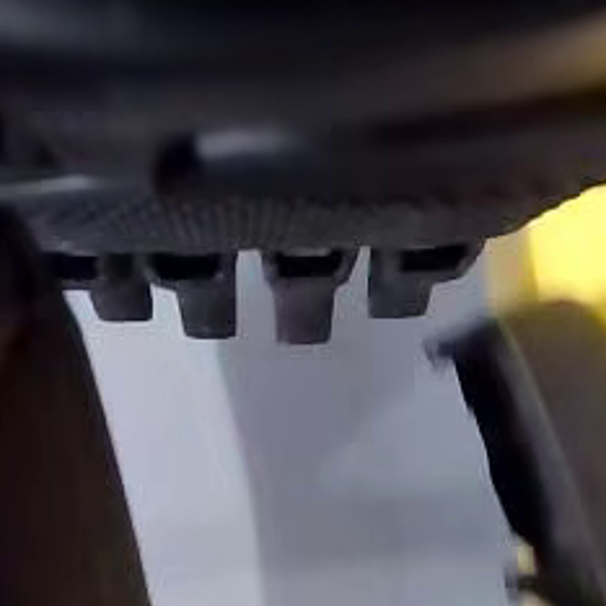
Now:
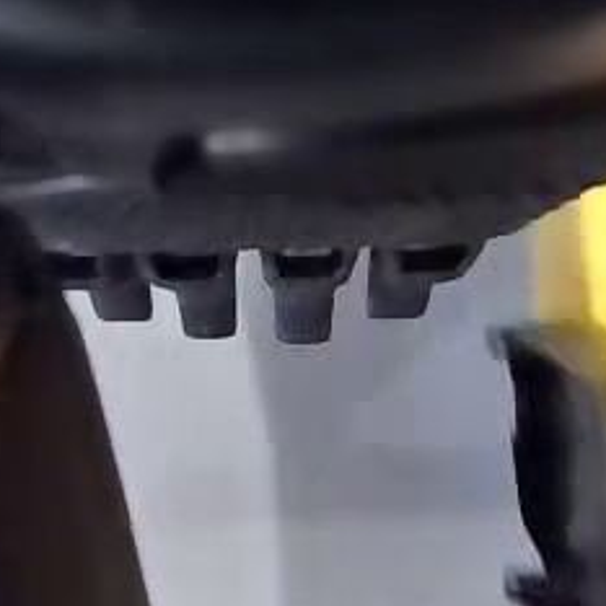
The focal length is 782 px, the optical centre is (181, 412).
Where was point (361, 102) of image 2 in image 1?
on the gripper
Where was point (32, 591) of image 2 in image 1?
on the gripper
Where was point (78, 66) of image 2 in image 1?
on the gripper
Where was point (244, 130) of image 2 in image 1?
on the gripper
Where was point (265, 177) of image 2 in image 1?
on the gripper
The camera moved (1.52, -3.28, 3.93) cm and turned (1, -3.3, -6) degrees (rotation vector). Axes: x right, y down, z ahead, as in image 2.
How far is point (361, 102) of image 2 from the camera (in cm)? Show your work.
Match in image 1: it moves with the camera, so can't triangulate
Estimated depth ≈ 5.4 cm
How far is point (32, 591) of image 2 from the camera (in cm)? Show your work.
Match in image 1: it moves with the camera, so can't triangulate
Estimated depth ≈ 5.7 cm
